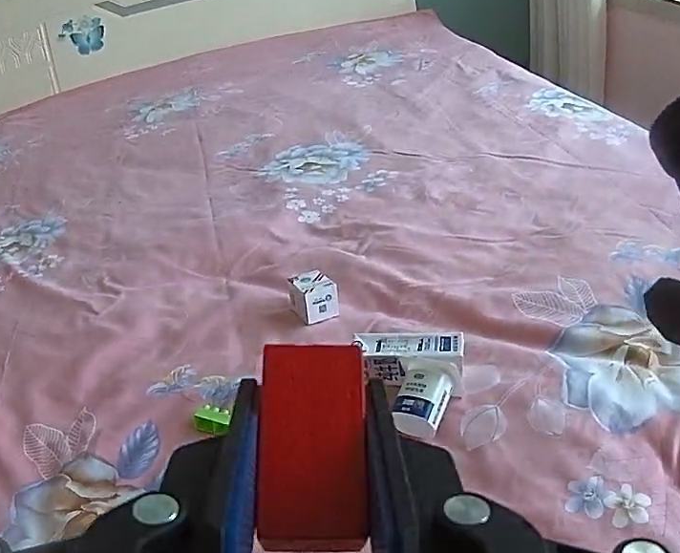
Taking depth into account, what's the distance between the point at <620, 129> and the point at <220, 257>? ~841 mm
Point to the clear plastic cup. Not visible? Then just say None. None
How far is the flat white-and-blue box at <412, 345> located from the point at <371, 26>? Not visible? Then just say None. ~1720 mm
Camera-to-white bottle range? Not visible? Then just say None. ~542 mm
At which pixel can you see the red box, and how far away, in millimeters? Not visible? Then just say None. <311, 443>, 103 mm
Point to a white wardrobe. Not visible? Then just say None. None
